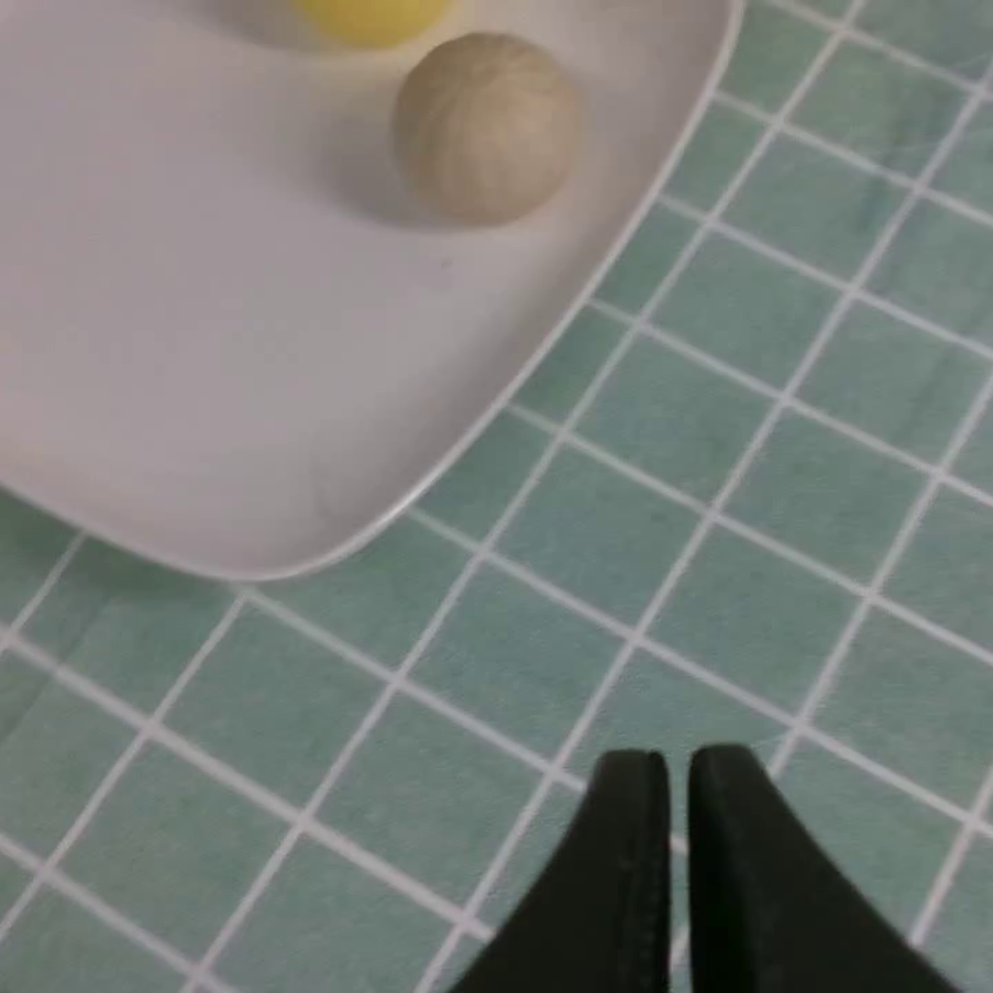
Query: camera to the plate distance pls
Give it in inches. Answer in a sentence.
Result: The estimated depth of the plate from the camera is 14.0 inches.
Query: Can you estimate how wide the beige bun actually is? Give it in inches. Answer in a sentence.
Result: The true width of the beige bun is 2.2 inches.
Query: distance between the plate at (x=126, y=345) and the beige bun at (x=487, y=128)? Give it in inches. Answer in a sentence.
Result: In the real scene, the plate and the beige bun are separated by 4.7 inches, point to point.
